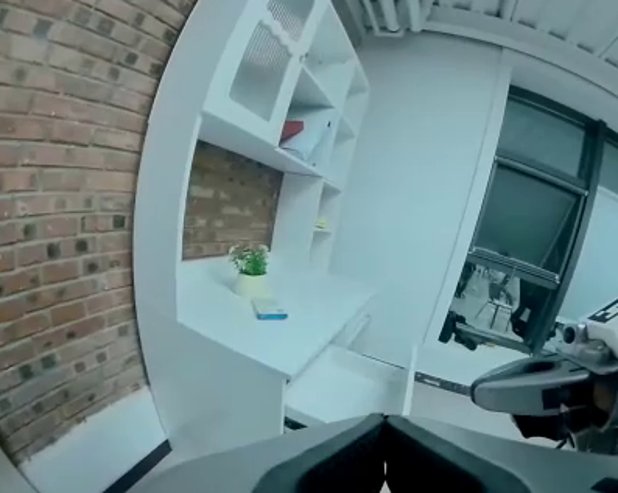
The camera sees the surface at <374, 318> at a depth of 162 centimetres.
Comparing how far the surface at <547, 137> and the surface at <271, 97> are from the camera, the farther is the surface at <547, 137>.
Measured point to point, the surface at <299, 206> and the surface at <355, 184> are 62 centimetres apart.
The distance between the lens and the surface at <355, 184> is 166 centimetres.
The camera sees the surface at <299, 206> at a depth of 122 centimetres.
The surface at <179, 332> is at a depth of 61 centimetres.
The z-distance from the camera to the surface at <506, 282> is 145 centimetres.
